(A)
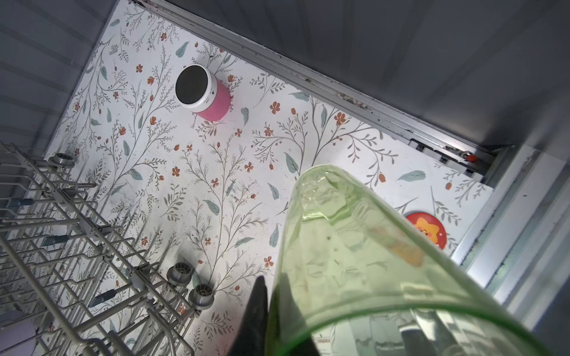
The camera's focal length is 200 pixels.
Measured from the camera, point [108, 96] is 0.302 m away.
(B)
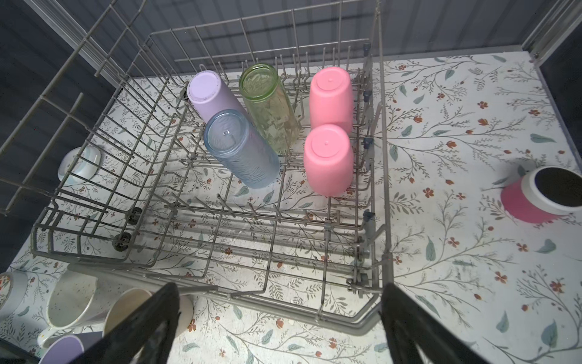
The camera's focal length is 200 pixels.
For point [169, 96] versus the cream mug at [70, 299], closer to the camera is the cream mug at [70, 299].
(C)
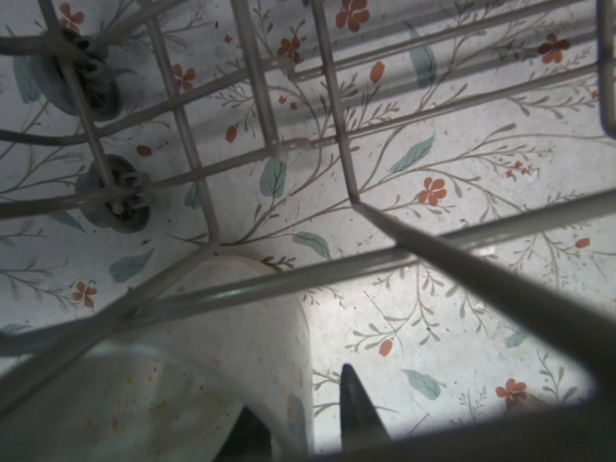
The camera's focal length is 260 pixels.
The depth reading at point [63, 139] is 0.141 m.
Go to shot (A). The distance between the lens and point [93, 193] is 0.308 m.
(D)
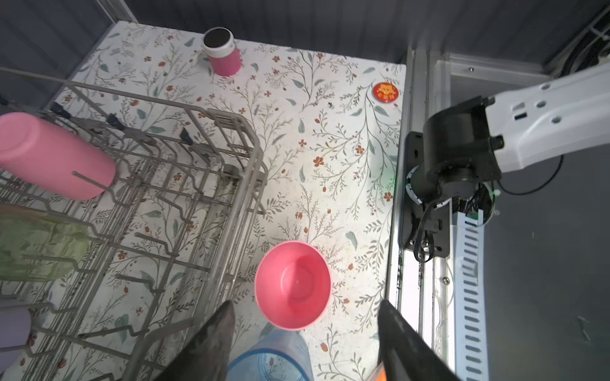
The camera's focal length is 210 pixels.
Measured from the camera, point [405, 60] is 0.470 m away.
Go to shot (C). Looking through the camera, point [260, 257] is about 0.152 m away.
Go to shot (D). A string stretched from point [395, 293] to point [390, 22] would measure 0.479 m.
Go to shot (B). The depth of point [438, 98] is 0.424 m.
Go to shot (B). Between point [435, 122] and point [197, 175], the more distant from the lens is point [197, 175].
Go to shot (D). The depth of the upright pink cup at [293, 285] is 0.311 m.
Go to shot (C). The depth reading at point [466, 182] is 0.144 m.
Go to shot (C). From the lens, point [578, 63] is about 0.134 m away.
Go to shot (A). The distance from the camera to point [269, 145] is 0.254 m.
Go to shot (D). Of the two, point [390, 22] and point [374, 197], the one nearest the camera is point [374, 197].
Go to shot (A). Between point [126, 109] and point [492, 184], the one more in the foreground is point [492, 184].
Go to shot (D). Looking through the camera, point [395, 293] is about 0.304 m away.
